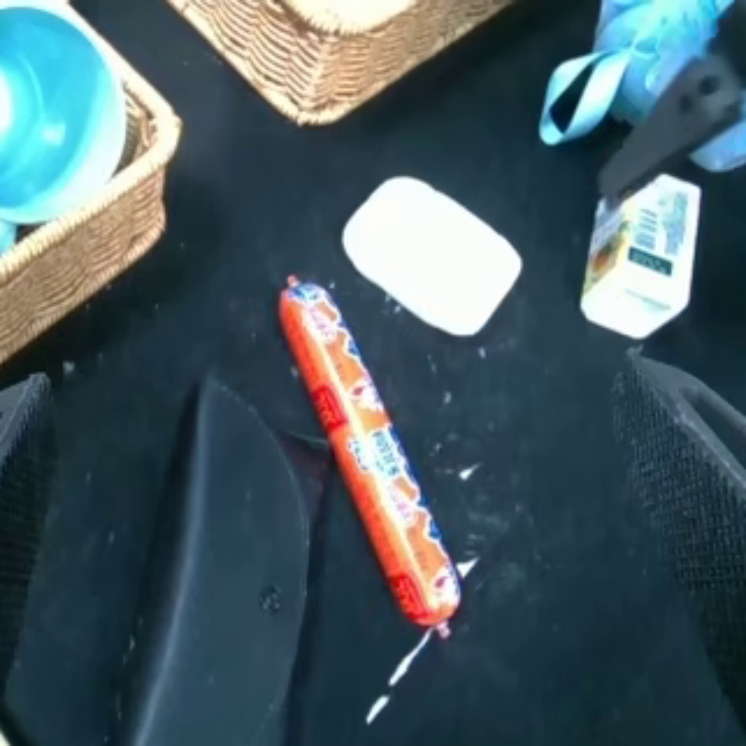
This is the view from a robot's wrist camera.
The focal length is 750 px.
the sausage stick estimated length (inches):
6.6
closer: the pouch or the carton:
pouch
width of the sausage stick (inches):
1.1
